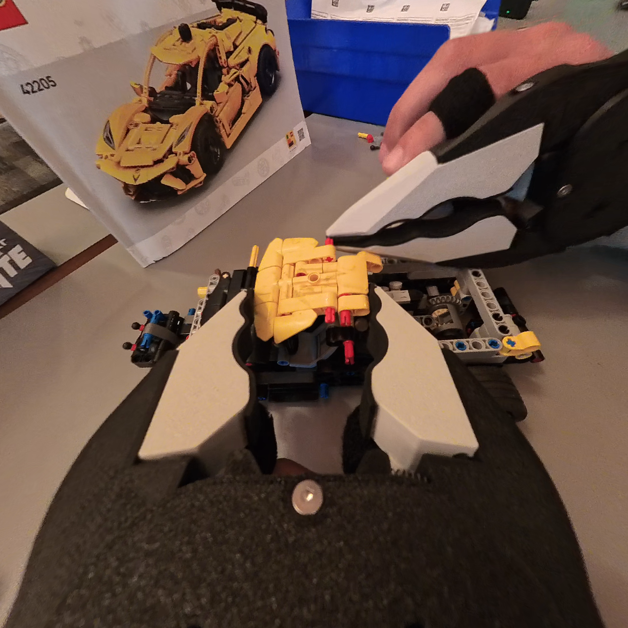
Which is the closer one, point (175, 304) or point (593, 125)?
point (593, 125)

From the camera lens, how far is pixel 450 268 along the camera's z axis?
170 millimetres

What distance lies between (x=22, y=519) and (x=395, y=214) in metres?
0.264

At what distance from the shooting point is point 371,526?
0.046 metres

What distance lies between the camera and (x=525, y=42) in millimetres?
128

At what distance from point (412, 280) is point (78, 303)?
281 millimetres

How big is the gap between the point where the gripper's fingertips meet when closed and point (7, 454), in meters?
0.221

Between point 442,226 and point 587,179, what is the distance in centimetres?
6.0

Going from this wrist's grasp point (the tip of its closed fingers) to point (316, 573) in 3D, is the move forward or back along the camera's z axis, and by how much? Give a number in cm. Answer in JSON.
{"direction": "back", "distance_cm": 11.2}

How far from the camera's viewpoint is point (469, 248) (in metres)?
0.150

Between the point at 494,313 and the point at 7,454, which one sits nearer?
the point at 494,313

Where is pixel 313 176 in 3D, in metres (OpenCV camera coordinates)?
(-0.001, -0.165, 0.317)

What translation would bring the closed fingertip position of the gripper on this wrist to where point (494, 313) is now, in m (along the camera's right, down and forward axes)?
(0.100, 0.014, -0.006)

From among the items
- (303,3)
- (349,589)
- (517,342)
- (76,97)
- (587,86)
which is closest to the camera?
(349,589)

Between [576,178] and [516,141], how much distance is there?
35mm

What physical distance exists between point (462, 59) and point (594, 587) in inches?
10.12

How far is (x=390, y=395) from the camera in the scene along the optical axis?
0.245 feet

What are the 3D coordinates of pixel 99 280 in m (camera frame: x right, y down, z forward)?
(-0.201, -0.032, 0.247)

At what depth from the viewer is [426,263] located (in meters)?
0.175

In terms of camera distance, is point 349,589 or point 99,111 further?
point 99,111

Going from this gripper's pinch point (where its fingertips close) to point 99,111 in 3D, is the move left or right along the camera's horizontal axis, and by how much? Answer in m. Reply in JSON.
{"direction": "left", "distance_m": 0.145}

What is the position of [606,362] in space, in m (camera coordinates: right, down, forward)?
(0.190, 0.032, 0.171)

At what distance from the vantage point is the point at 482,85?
119mm

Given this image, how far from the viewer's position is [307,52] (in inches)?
13.70

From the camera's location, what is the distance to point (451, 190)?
12.5 centimetres

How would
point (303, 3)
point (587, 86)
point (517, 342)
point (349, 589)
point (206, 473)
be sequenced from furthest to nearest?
point (303, 3) → point (517, 342) → point (587, 86) → point (206, 473) → point (349, 589)

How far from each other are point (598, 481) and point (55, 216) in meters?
0.522
